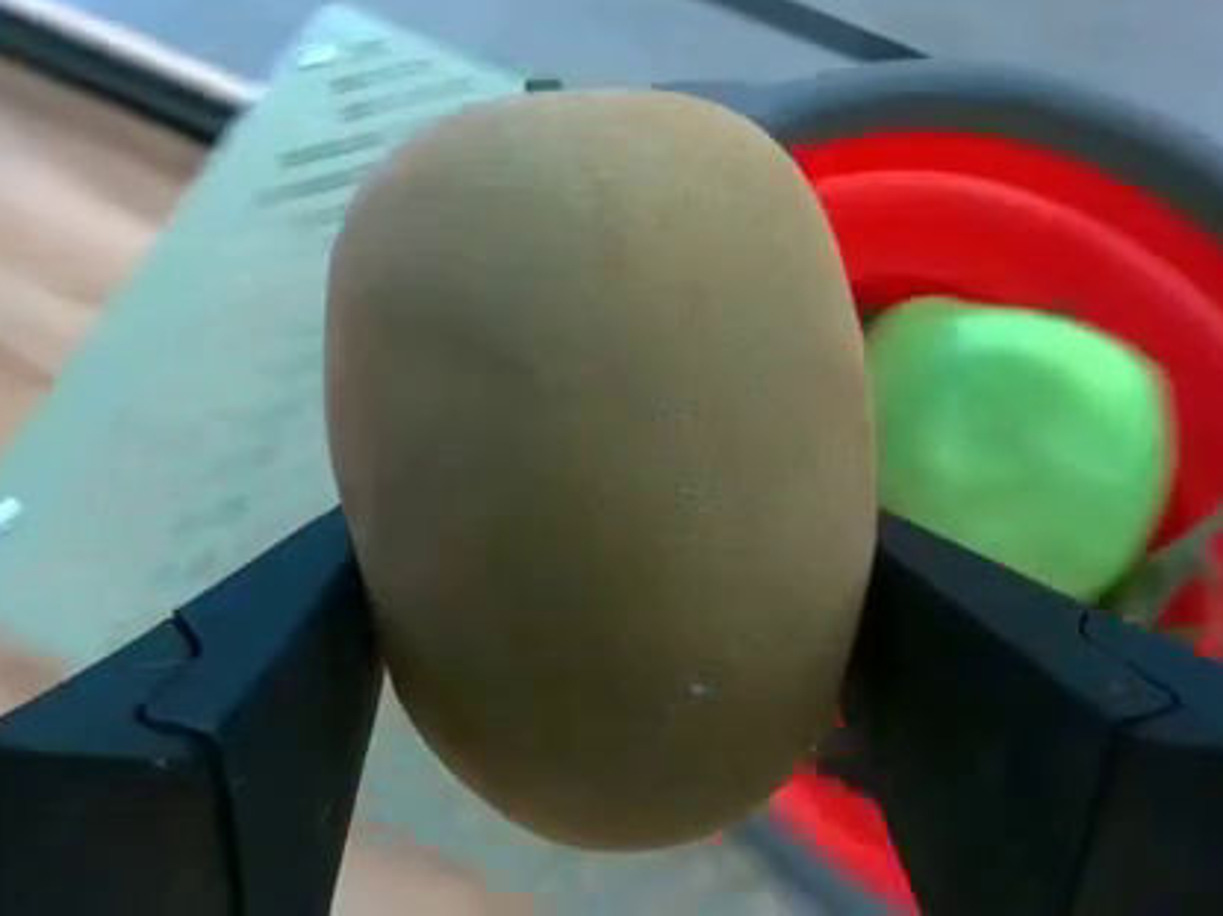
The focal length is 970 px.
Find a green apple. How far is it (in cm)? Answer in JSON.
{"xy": [1021, 404], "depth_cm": 20.2}
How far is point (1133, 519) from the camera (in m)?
0.202
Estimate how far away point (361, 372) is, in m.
0.087
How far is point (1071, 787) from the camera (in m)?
0.063
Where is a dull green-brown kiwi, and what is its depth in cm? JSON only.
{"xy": [602, 440], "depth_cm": 7.7}
